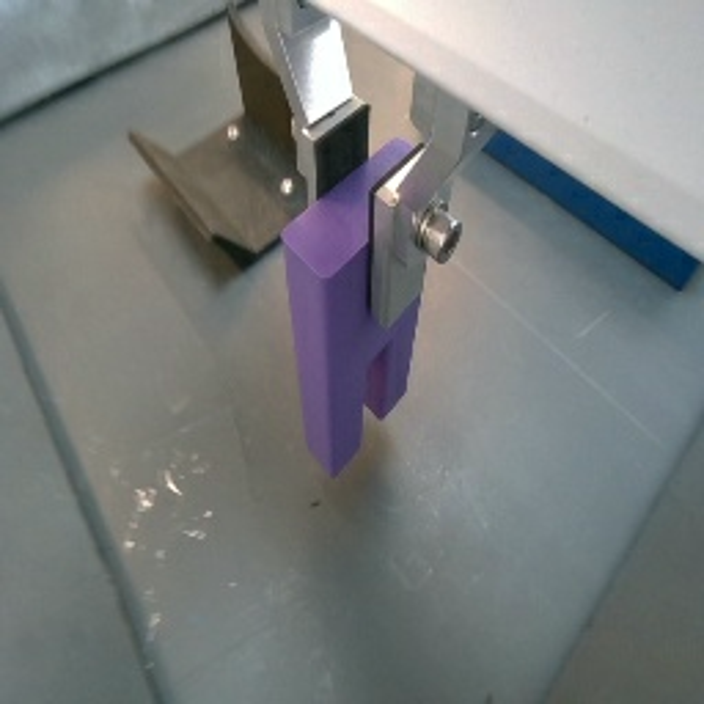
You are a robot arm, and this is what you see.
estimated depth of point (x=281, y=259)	30.5 cm
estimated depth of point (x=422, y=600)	20.1 cm
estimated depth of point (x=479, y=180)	33.6 cm
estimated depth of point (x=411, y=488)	22.6 cm
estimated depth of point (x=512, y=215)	31.6 cm
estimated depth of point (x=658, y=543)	19.5 cm
